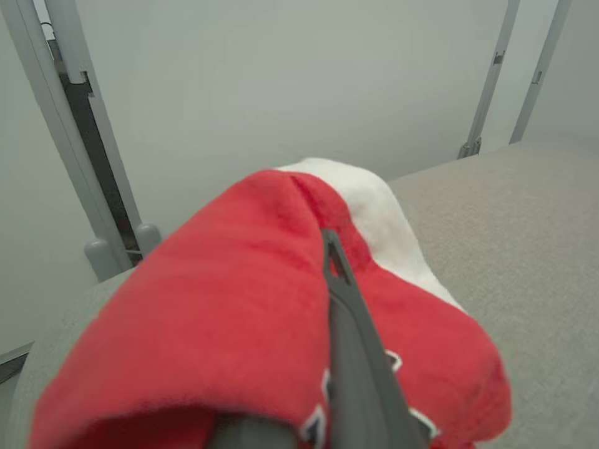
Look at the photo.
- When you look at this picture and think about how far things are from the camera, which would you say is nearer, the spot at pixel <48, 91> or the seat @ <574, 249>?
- Of the spot at pixel <48, 91> and the seat @ <574, 249>, nearest the camera position is the seat @ <574, 249>.
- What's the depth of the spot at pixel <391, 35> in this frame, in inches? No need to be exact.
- In this image, the depth of the spot at pixel <391, 35> is roughly 24 in.
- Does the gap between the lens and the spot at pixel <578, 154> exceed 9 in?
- Yes
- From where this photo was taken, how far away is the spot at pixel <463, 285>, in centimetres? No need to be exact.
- The spot at pixel <463, 285> is at a depth of 27 cm.
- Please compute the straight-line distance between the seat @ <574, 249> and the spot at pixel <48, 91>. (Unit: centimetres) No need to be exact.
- Measured point to point, the seat @ <574, 249> and the spot at pixel <48, 91> are 66 cm apart.
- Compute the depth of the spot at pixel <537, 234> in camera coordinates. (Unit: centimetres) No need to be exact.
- From where the picture was taken, the spot at pixel <537, 234> is about 32 cm away.
